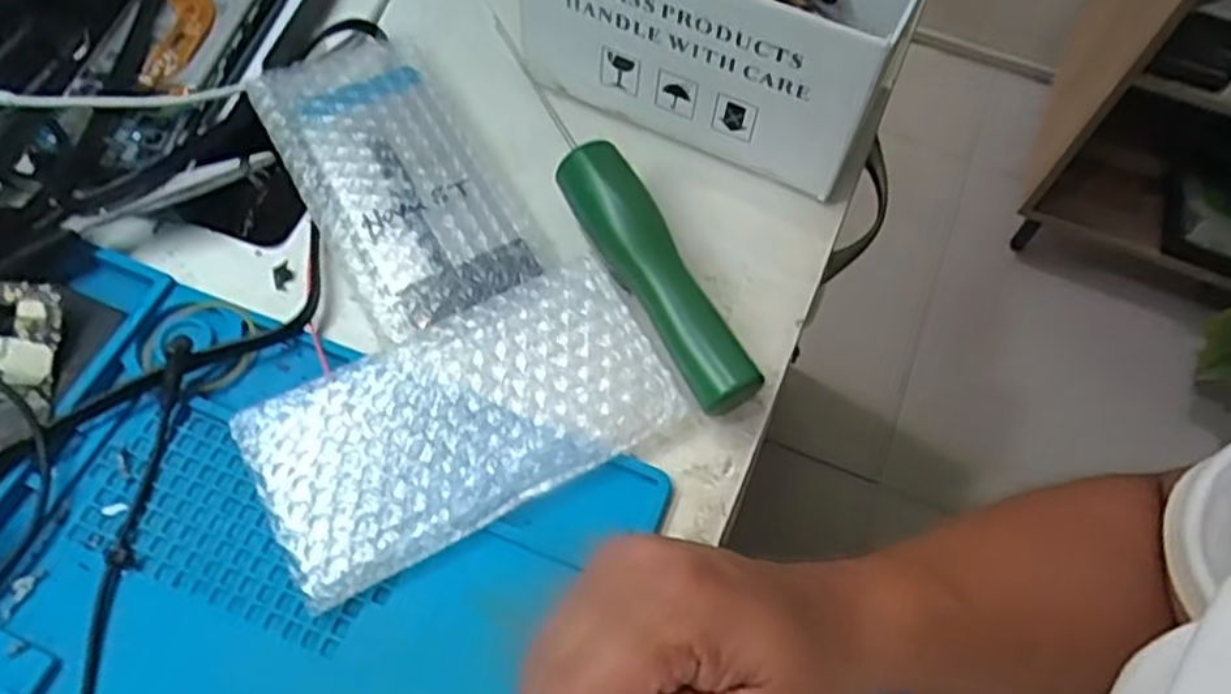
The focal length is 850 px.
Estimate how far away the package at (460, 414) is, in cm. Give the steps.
Endpoints: (269, 518), (644, 330)
Physical span: about 17.6 cm
Apparent span = sqrt((644 - 269)^2 + (518 - 330)^2) = 419 px
Depth = focal length * physical span / apparent span = 850 * 17.6 / 419 = 35.7 cm
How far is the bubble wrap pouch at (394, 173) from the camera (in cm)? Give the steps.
Endpoints: (330, 49), (470, 307)
Physical span: about 14.2 cm
Apparent span = sqrt((470 - 330)^2 + (307 - 49)^2) = 294 px
Depth = focal length * physical span / apparent span = 850 * 14.2 / 294 = 41.1 cm
